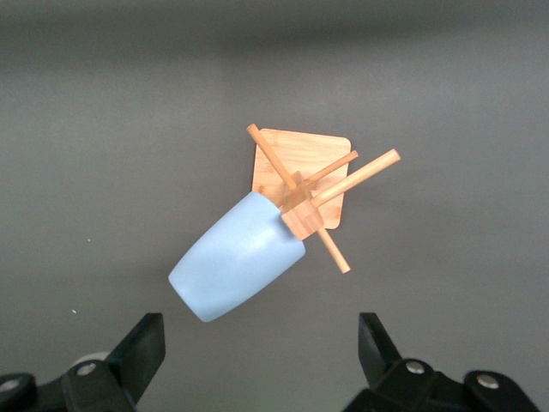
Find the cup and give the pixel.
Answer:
[236, 269]

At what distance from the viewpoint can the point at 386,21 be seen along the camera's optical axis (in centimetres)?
54.6

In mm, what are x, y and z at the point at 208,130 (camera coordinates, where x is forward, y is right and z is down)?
(587, -121, -137)

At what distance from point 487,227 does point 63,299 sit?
82.0 centimetres

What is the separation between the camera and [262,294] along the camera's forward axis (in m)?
0.63

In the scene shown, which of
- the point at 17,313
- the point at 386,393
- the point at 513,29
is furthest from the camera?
the point at 17,313

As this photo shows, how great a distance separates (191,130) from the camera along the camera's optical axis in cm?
58.8

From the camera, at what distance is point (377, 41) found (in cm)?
55.2

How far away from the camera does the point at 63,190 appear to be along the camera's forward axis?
0.62 m

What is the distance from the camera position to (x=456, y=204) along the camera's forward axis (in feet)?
1.94

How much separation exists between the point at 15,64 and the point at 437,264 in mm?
841

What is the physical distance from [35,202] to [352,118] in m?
0.61

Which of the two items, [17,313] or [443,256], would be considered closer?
[443,256]

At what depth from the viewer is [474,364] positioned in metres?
0.64

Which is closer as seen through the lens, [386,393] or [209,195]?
[386,393]

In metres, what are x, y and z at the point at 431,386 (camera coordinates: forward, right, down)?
(0.096, 0.045, 0.052)

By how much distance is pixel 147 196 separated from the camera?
2.006ft

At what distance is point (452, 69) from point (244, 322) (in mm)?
587
